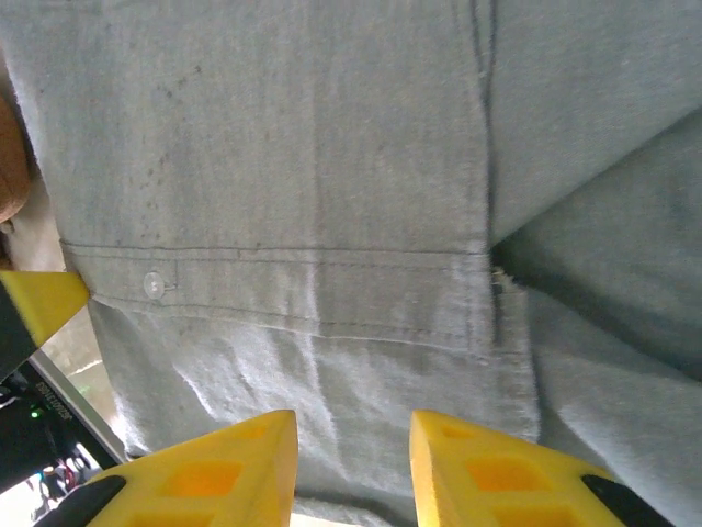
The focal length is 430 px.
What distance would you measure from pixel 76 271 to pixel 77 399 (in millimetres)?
183

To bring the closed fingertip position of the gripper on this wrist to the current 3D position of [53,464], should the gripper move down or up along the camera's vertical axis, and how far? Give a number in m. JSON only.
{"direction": "down", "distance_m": 0.132}

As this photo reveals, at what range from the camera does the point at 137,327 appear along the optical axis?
0.24 meters

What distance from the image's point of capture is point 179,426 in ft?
0.89

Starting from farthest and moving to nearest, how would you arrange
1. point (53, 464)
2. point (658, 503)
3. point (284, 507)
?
point (53, 464), point (658, 503), point (284, 507)

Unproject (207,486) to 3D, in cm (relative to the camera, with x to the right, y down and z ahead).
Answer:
(-2.4, 3.6, 7.0)

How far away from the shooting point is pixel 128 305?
225 millimetres

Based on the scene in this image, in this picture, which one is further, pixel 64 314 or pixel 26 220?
pixel 26 220

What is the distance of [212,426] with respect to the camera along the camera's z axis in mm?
258

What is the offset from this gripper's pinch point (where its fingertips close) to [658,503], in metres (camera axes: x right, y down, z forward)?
(0.088, 0.033, 0.030)

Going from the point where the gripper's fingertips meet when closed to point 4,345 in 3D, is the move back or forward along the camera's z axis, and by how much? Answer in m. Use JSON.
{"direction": "forward", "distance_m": 0.078}

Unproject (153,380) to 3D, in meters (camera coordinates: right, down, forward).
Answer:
(-0.122, 0.069, 0.264)

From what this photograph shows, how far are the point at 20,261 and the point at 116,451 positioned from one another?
0.16 meters

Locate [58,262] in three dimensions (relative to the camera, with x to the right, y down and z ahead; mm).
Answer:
(-204, -4, 298)

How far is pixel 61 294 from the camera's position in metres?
0.19

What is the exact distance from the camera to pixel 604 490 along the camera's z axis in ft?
0.20

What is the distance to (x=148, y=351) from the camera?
252 millimetres

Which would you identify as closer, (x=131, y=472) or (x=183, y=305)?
(x=131, y=472)

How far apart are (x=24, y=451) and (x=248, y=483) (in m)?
0.38

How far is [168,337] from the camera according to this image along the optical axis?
0.23 m

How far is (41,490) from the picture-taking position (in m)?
0.40

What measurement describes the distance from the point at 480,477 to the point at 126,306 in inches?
8.29

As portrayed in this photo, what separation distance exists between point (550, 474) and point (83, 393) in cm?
36.3

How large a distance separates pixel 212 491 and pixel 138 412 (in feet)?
0.80

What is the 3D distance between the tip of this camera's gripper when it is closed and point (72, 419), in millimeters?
350

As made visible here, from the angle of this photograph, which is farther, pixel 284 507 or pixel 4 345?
pixel 4 345

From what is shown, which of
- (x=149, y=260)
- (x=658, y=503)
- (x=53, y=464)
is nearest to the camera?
(x=658, y=503)
